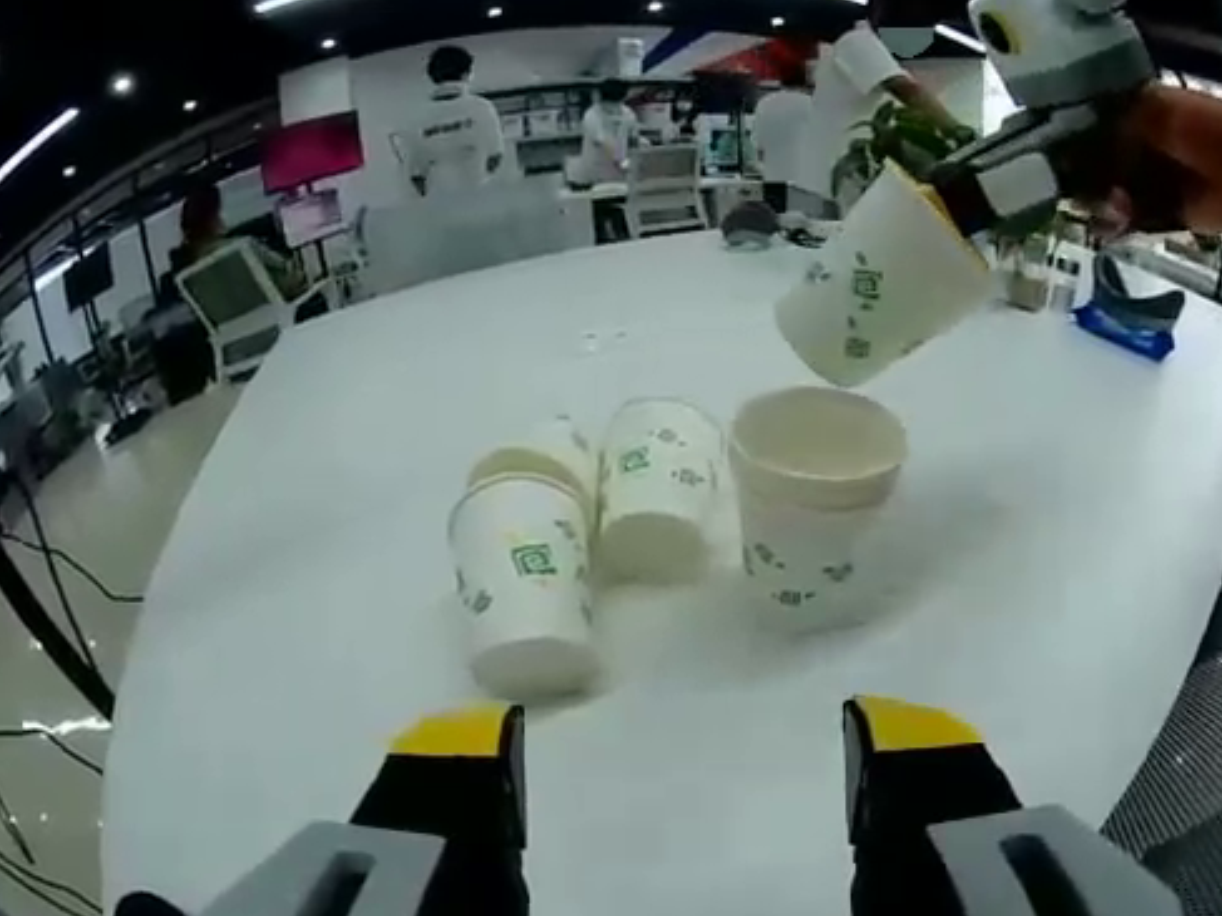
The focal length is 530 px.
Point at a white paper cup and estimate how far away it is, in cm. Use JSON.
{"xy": [819, 455], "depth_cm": 21.7}
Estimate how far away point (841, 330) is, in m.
0.20
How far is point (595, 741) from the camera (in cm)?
20.2
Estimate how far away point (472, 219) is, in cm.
98.5
